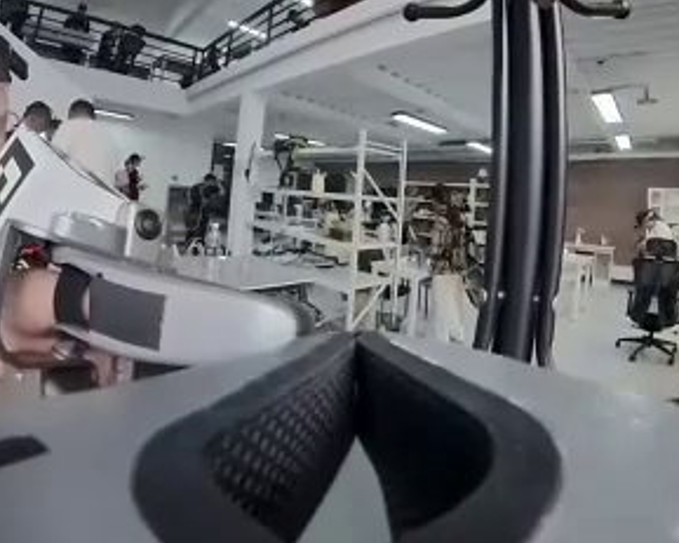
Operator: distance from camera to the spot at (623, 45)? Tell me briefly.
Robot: Looking through the camera, the spot at (623, 45) is about 1.99 metres away.
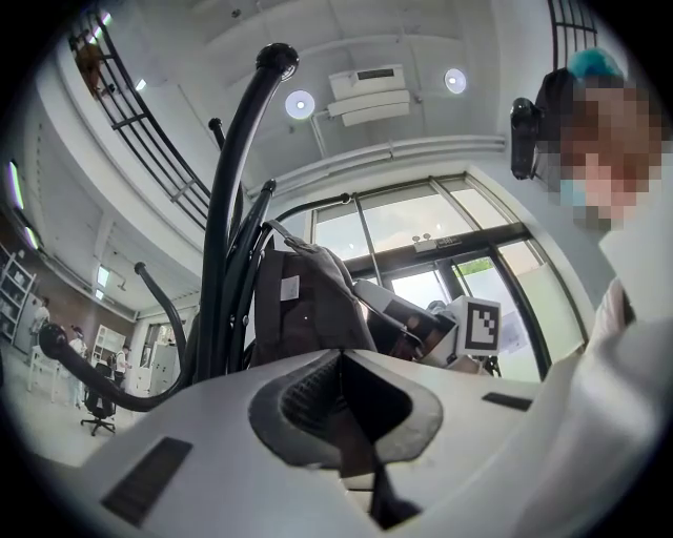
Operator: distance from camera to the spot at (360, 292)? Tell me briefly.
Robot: Looking through the camera, the spot at (360, 292) is about 0.17 metres away.
